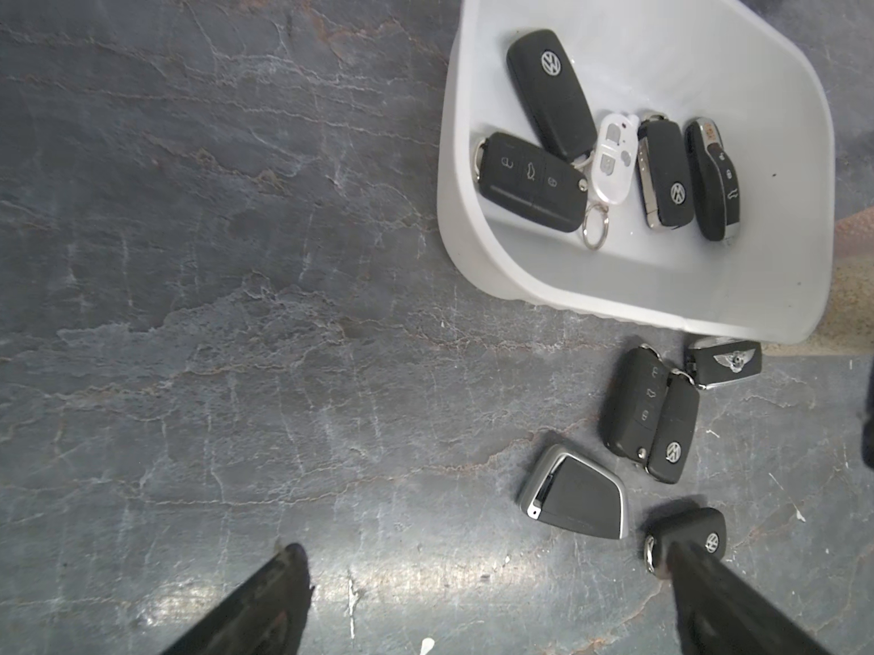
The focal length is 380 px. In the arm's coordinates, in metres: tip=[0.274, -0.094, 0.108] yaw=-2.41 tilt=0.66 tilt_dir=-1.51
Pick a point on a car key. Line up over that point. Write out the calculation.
Car key: pixel (543, 74)
Going straight down, the gripper lands at: (397, 459)
Error right in the picture ≈ 0.071 m
Error up in the picture ≈ 0.189 m
Picture right, in the arm's axes = (cos(yaw), sin(yaw)) = (cos(-2.41), sin(-2.41)) = (-0.744, -0.668)
Picture up, in the arm's axes = (-sin(yaw), cos(yaw)) = (0.668, -0.744)
Move = error right × picture right + error up × picture up = 0.071 × (-0.744, -0.668) + 0.189 × (0.668, -0.744) = (0.073, -0.188) m
New position = tip + move = (0.274, -0.094) + (0.073, -0.188) = (0.347, -0.282) m
Distance to move = √(0.073² + (-0.188)²) = 0.202 m
Lined up to begin with (within 0.02 m)? 0.202 ≥ 0.02, so no
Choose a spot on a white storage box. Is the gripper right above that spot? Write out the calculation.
White storage box: pixel (683, 60)
Going straight down, the gripper lands at: (397, 459)
Error right in the picture ≈ 0.161 m
Error up in the picture ≈ 0.215 m
Picture right, in the arm's axes = (cos(yaw), sin(yaw)) = (cos(-2.41), sin(-2.41)) = (-0.744, -0.668)
Picture up, in the arm's axes = (-sin(yaw), cos(yaw)) = (0.668, -0.744)
Move = error right × picture right + error up × picture up = 0.161 × (-0.744, -0.668) + 0.215 × (0.668, -0.744) = (0.024, -0.268) m
New position = tip + move = (0.274, -0.094) + (0.024, -0.268) = (0.298, -0.362) m
Distance to move = √(0.024² + (-0.268)²) = 0.269 m
Lined up (within 0.02 m)? 0.269 ≥ 0.02, so no
